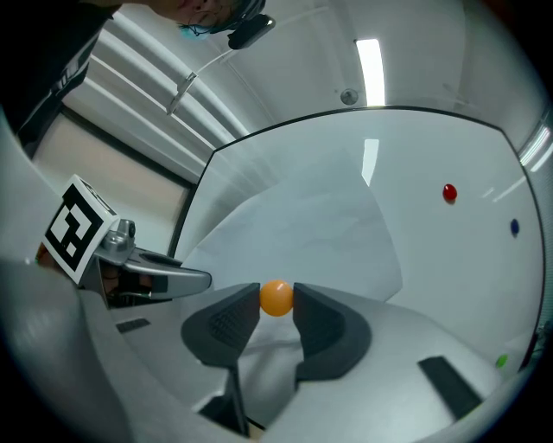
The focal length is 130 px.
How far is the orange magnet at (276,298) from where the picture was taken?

That's 10.2 cm.

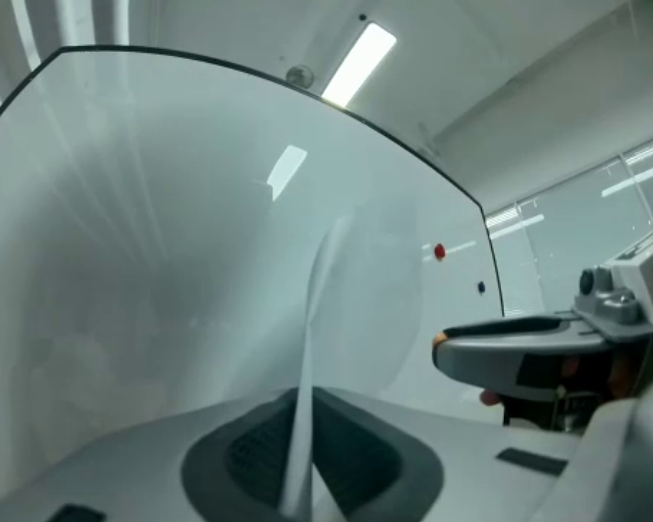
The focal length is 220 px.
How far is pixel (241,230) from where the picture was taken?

That's 21.9 cm.

